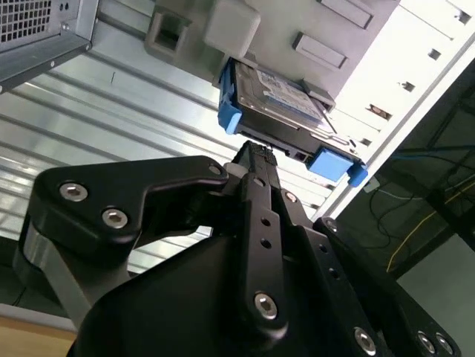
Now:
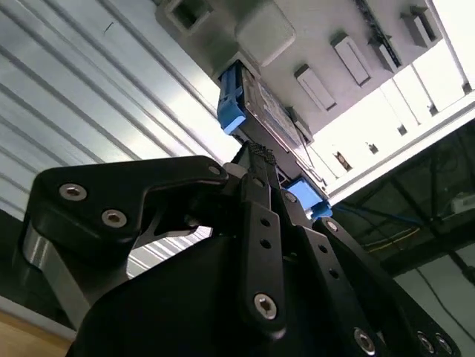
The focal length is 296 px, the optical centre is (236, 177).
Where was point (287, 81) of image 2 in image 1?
[290, 56]
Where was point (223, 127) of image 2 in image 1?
[225, 128]
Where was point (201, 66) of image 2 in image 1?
[202, 77]
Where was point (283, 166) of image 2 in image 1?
[299, 144]
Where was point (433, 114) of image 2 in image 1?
[465, 22]
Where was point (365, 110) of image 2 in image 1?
[382, 51]
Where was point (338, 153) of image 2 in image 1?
[370, 106]
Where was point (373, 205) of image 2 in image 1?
[447, 141]
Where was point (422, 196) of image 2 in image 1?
out of view
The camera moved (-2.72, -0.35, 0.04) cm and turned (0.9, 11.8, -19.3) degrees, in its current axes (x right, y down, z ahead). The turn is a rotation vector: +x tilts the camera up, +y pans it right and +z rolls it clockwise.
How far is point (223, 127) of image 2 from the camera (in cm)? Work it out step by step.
Match in image 1: (225, 128)
Lens distortion: small
Corrected for the turn = (225, 128) rotated by (-0.9, -11.8, 19.3) degrees = (181, 120)
Disparity in x = 181 - 223 = -42 px
Pixels from centre = 181 - 236 = -55 px
Depth = (focal length * move right - pixels from centre * move ahead) / disparity = (296 * (-2.72) - (-55) * 0.04) / (-42) = (-805.12 - (-2.2)) / (-42) = -802.92 / (-42) = 19.1 cm
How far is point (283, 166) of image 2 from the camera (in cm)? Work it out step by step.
Match in image 1: (299, 144)
Lens distortion: small
Corrected for the turn = (299, 144) rotated by (-0.9, -11.8, 19.3) degrees = (245, 161)
Disparity in x = 245 - 283 = -38 px
Pixels from centre = 245 - 236 = 9 px
Depth = (focal length * move right - pixels from centre * move ahead) / disparity = (296 * (-2.72) - 9 * 0.04) / (-38) = (-805.12 - 0.36) / (-38) = -805.48 / (-38) = 21.2 cm
